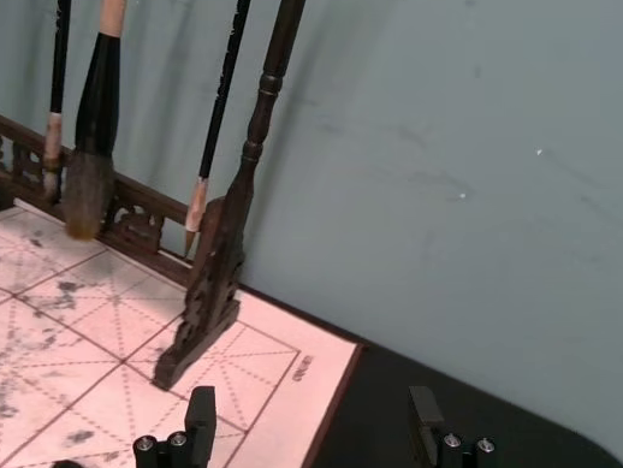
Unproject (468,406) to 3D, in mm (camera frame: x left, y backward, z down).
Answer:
(-131, -395, 144)

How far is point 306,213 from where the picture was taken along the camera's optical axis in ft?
1.40

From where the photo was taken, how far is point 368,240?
0.42 meters

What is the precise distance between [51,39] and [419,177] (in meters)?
0.37

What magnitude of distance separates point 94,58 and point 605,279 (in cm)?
39.9

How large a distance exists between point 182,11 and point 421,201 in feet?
0.84

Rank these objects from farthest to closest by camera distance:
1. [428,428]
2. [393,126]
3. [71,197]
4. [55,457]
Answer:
1. [393,126]
2. [71,197]
3. [55,457]
4. [428,428]

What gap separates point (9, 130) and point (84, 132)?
0.341 feet

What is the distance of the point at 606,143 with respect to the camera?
34.9cm

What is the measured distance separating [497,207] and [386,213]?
3.44 inches

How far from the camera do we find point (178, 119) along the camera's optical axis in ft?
1.42

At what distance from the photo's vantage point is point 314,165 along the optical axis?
0.41m

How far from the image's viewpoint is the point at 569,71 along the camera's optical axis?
34.1 centimetres

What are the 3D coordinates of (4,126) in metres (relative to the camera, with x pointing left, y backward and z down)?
(0.236, -0.353, -0.082)

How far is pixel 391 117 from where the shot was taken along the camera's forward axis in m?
0.38

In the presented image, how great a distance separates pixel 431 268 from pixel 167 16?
31.3cm

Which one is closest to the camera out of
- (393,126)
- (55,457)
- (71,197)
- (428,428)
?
(428,428)

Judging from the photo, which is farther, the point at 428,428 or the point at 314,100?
the point at 314,100

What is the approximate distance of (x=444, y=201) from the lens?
1.288 feet

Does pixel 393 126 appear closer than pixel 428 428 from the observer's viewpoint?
No

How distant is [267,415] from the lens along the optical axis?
323 mm

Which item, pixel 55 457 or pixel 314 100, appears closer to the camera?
pixel 55 457

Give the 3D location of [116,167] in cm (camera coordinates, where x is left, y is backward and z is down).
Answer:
(19.5, -46.5, -6.6)
